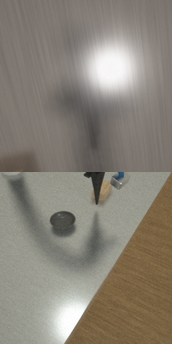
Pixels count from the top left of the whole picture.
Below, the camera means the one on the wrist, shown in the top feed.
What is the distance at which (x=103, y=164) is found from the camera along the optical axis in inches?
4.89

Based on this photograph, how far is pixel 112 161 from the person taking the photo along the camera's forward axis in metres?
0.124

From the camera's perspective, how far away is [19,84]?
0.115 metres

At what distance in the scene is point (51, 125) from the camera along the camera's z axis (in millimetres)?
119

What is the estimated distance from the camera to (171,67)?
4.52 inches

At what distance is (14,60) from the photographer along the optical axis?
0.113 metres

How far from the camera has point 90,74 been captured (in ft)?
0.376

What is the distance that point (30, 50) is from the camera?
0.112 meters

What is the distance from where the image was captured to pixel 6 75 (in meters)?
0.114
